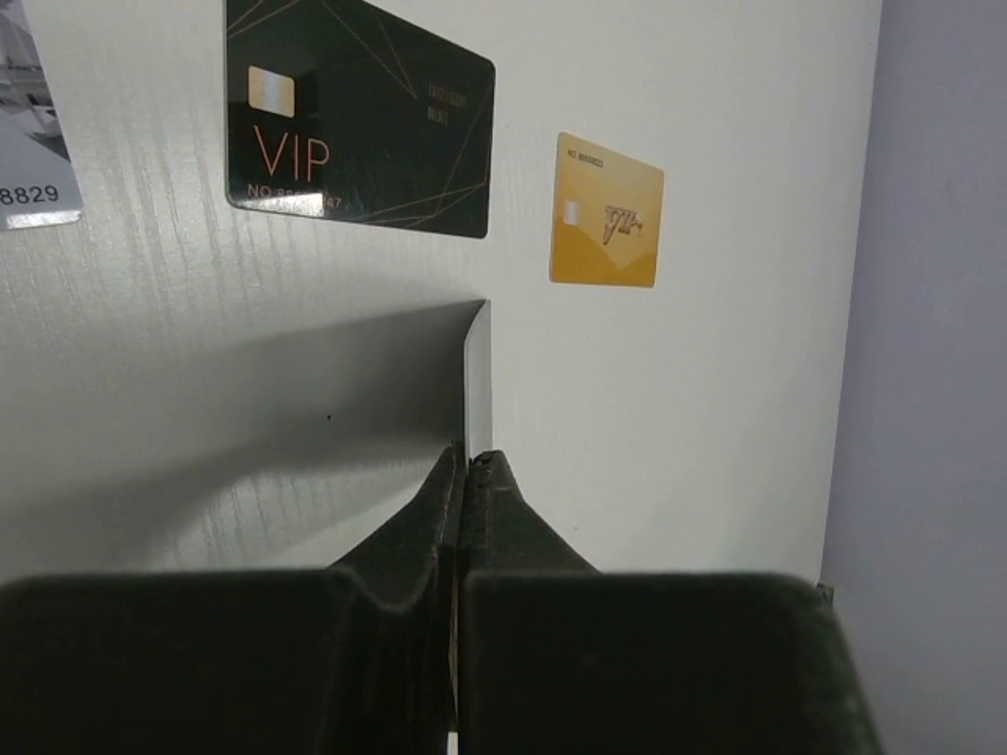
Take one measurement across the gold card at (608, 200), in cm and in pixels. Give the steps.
Physical size ≈ 5.3 cm
Opposite edges: (603, 283), (612, 151)
Size in the image = √((612 - 603)² + (283 - 151)²) = 132 px
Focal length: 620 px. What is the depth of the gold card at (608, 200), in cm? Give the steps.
Depth = focal length × physical size / size in the image = 620 × 5.3 / 132 = 24.9 cm
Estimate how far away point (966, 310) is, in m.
0.619
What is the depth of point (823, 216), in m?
0.517
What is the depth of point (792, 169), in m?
0.434
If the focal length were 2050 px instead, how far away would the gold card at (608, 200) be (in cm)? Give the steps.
Depth = focal length × physical size / size in the image = 2050 × 5.3 / 132 = 82.3 cm
